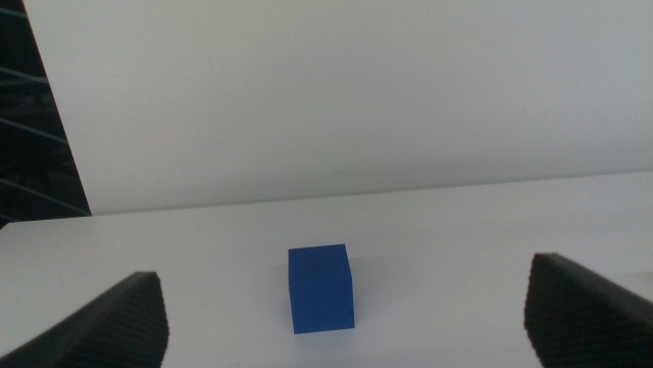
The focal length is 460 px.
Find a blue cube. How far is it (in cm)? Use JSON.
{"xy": [321, 288], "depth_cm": 35.4}
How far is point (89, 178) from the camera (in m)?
0.599
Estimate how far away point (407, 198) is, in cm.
57.6
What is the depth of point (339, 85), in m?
0.575
